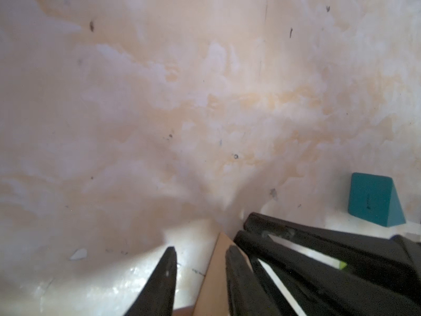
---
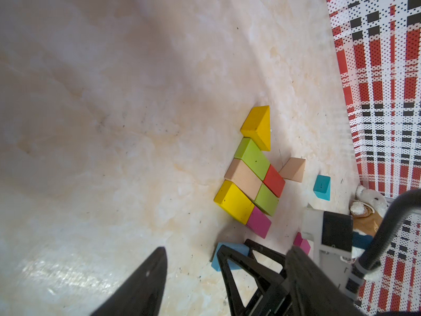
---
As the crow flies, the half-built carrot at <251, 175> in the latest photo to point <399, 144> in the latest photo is 67.1 centimetres.
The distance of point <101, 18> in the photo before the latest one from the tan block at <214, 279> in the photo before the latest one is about 14.5 centimetres.
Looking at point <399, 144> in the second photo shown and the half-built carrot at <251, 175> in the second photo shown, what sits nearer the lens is the half-built carrot at <251, 175> in the second photo shown.
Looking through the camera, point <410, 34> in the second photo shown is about 35.3 centimetres away.
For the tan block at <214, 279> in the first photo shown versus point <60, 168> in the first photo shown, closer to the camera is point <60, 168> in the first photo shown.
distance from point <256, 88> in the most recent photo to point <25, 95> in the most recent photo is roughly 22.9 centimetres
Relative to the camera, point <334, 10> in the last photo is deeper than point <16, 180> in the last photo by 28.1 centimetres.
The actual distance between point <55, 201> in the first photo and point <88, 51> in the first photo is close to 6.6 centimetres.
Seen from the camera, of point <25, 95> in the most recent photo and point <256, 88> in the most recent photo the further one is point <256, 88> in the most recent photo.
